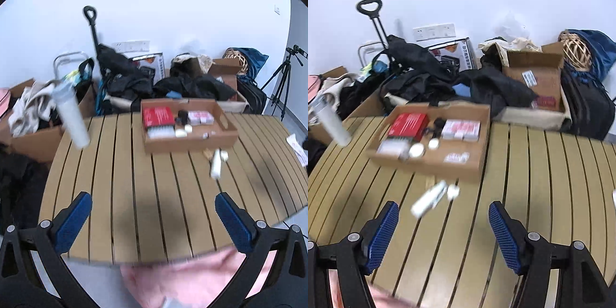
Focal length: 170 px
[request] How far does the camera sit from the shallow cardboard tray located at 430,162?
Options: 21.4 centimetres | 36.2 centimetres
[reply] 36.2 centimetres
[request] What distance separates the white tube located at 428,199 from the spot at pixel 471,50?
Options: 57.2 centimetres | 80.8 centimetres | 40.5 centimetres
[reply] 80.8 centimetres
[request] In this picture, how far from the camera is the red box located at 407,126?
Options: 48.9 centimetres | 80.3 centimetres
[reply] 48.9 centimetres
[request] Is it more than 30 centimetres from the camera to the slatted wooden bench located at 542,181?
Options: Yes | No
[reply] Yes
[request] Can you see whether the white tube located at 428,199 or the spot at pixel 471,50 is farther from the camera?
Options: the spot at pixel 471,50 | the white tube located at 428,199
[reply] the spot at pixel 471,50
[request] What's the distance to the spot at pixel 543,112 from the camera position?
Options: 110.0 centimetres | 50.3 centimetres
[reply] 50.3 centimetres
[request] How far would I have to move to get from the red box located at 407,126 to the spot at pixel 554,247 in a straight line?
Options: 49.1 centimetres | 30.3 centimetres
[reply] 49.1 centimetres
[request] Check: the spot at pixel 561,73 nearer than 30 centimetres to camera?
Options: Yes | No
[reply] No
